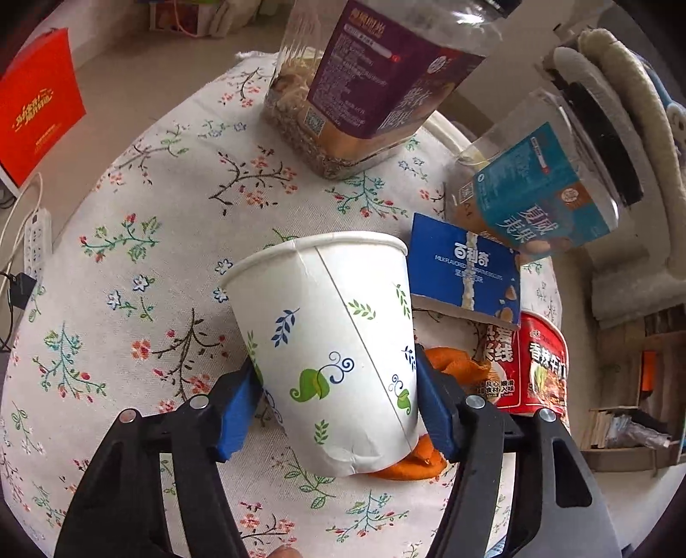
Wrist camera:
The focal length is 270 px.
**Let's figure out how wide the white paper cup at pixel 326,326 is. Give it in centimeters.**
5.8cm.

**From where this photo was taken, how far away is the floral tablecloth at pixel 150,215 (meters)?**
0.119m.

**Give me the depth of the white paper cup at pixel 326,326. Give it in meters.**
0.077m.

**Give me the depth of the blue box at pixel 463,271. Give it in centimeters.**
15.5cm.

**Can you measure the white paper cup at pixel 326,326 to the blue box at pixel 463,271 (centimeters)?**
11.6cm.

